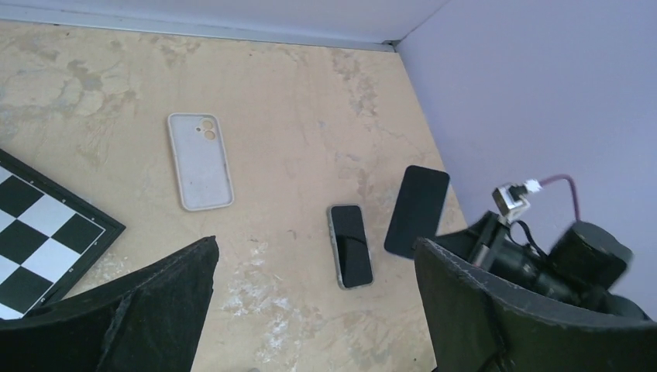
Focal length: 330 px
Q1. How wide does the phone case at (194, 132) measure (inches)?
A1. 2.9 in.

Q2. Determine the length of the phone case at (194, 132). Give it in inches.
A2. 5.9 in.

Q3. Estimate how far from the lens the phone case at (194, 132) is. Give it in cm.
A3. 50.8 cm.

